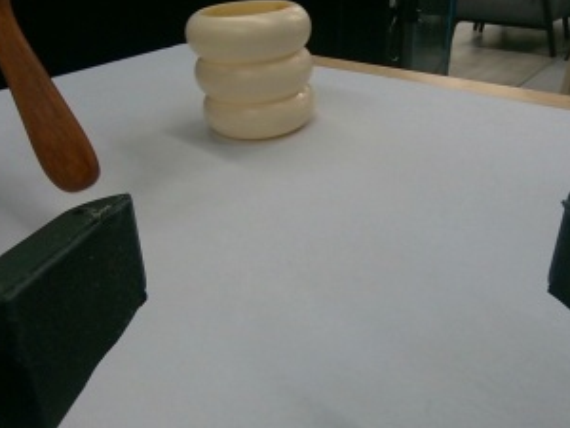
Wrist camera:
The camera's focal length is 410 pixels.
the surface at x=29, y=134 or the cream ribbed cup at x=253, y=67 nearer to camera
The surface at x=29, y=134
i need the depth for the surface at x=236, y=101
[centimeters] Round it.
Around 34 cm
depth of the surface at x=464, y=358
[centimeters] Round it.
Around 17 cm
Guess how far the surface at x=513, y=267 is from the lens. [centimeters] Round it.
Around 21 cm
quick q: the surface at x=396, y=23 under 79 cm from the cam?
No
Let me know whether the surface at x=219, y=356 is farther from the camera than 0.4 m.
No
